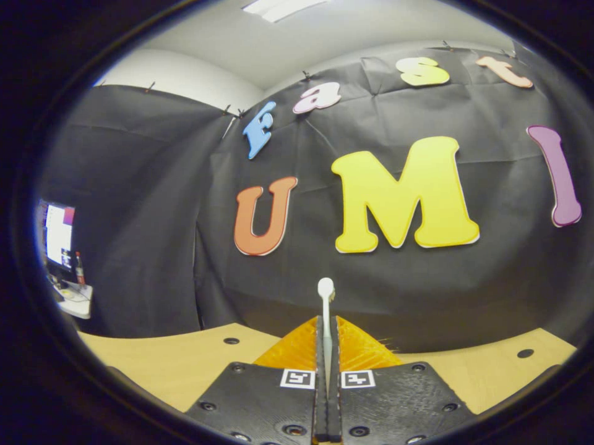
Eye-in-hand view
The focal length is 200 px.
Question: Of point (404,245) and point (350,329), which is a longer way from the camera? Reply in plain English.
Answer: Of the pair point (404,245) and point (350,329), the one farther out is point (404,245).

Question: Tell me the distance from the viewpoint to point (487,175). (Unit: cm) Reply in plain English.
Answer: Along the camera's viewing axis, point (487,175) is 31.4 cm out.

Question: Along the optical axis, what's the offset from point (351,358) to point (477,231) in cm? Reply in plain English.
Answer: Measured from the camera, point (477,231) sits behind point (351,358) by 24.3 cm.

